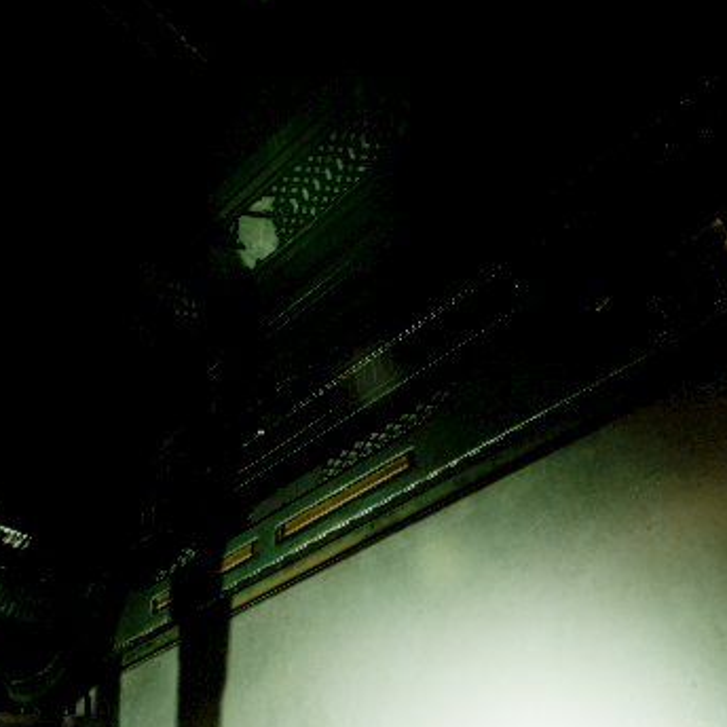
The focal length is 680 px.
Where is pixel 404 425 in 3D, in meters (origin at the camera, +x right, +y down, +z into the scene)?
(0.16, 0.24, 2.48)

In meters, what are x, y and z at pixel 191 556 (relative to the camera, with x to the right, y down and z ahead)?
(-0.77, 0.88, 2.98)

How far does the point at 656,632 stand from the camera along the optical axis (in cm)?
142

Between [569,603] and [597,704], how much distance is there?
10.1 inches

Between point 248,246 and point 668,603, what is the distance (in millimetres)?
2673

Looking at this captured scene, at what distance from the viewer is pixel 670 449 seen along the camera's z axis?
5.43ft

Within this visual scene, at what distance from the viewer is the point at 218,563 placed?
2.62 m

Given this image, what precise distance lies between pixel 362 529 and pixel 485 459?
51 cm

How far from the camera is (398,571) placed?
204 centimetres

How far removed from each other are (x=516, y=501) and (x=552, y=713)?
1.95 feet

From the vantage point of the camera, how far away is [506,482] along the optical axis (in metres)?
1.94

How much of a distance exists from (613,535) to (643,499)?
0.12 m

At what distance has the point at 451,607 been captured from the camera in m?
1.83

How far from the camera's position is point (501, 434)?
2.00 metres

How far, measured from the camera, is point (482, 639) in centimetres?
171

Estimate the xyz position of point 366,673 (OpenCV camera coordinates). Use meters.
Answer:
(0.01, 0.93, 1.91)

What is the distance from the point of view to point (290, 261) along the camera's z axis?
3426mm
